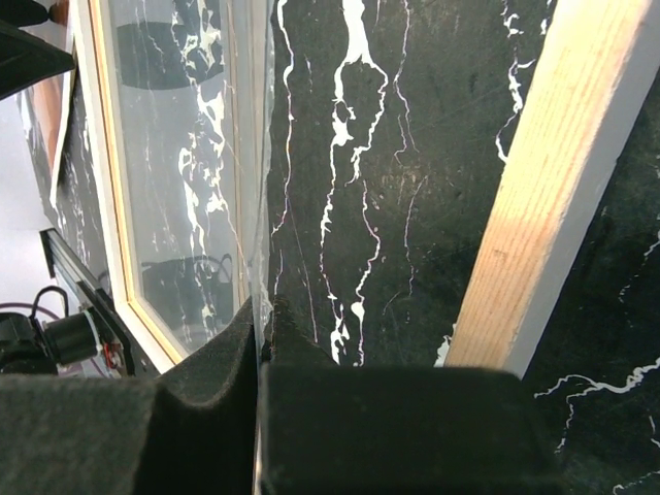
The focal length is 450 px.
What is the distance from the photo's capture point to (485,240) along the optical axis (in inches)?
4.33

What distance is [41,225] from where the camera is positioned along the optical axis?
743 millimetres

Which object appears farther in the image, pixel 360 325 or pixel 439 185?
pixel 360 325

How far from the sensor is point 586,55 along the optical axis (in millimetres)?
86

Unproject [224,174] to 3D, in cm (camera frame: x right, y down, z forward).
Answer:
(-5.6, -3.8, 23.1)

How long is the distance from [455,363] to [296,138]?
105 millimetres

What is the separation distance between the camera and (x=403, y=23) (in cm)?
13.4

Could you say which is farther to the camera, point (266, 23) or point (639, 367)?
point (266, 23)

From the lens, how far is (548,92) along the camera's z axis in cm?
9.2

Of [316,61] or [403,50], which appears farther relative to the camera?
[316,61]

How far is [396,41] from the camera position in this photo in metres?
0.14

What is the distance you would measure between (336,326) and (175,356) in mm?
200

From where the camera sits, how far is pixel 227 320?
10.74 inches

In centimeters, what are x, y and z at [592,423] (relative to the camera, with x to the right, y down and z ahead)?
(6.9, 4.6, 12.3)

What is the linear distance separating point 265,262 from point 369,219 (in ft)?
0.27

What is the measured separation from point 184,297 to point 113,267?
105mm

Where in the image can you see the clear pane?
(180, 134)

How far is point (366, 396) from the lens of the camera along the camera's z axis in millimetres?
33
